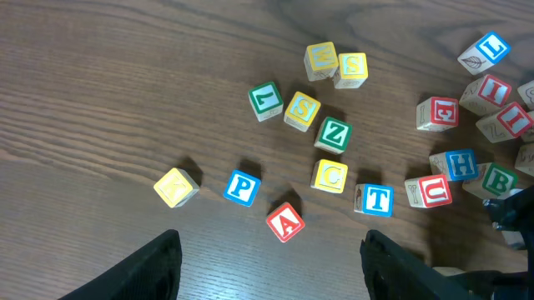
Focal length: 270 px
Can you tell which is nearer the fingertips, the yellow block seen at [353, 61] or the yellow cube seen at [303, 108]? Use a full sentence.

Given the yellow block seen at [353, 61] and the yellow cube seen at [303, 108], the closer one to the gripper is the yellow cube.

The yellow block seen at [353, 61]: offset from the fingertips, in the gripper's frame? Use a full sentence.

In the end effector's own frame, reaching the yellow block seen at [353, 61] takes a move of 0.093 metres right, 0.029 metres up and 0.241 metres forward.

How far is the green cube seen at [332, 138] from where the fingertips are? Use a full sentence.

From the fingertips, the distance to the green cube seen at [332, 138] comes to 0.207 metres.

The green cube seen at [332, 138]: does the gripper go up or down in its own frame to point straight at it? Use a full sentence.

For pointing at the green cube seen at [332, 138], the required vertical shift in the gripper frame is down.

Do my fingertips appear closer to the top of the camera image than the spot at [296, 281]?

Yes.

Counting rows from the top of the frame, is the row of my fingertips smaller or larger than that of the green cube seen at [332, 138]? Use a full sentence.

The row number is larger for the fingertips.

